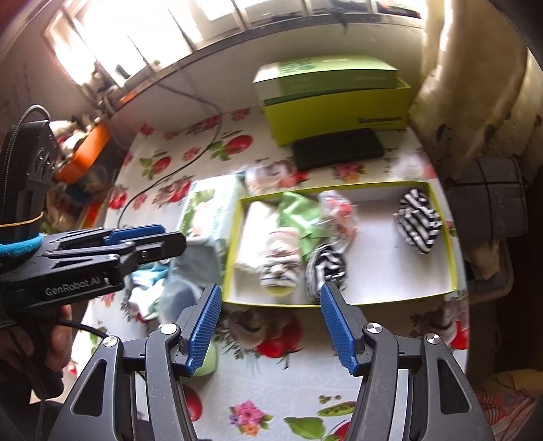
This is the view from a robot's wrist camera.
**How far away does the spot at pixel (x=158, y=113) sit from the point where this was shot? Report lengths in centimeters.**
Somewhere near 52.8cm.

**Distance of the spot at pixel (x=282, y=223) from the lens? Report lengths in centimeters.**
Looks like 29.1cm.

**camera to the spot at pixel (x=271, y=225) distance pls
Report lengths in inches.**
The depth is 11.5in.

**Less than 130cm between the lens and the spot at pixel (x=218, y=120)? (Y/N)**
Y.

